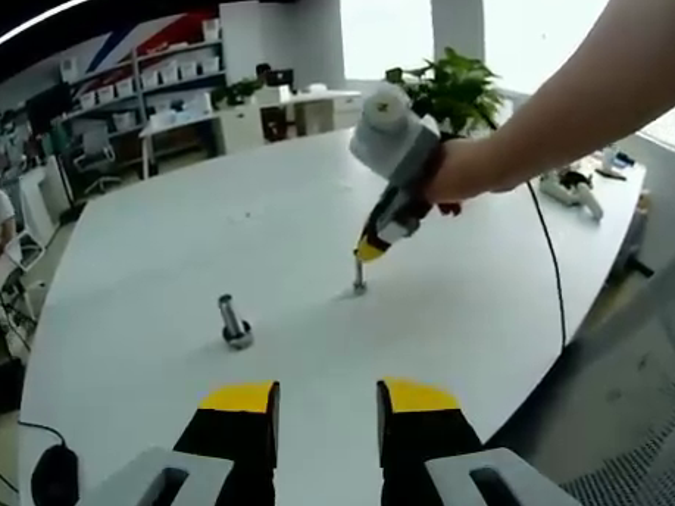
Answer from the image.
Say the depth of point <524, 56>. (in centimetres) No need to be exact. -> 176 centimetres
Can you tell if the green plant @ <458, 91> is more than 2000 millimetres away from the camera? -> no
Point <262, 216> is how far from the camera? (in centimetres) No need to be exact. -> 64 centimetres
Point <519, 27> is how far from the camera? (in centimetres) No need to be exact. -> 165 centimetres
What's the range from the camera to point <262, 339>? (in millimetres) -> 360 millimetres
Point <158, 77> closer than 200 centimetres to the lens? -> no
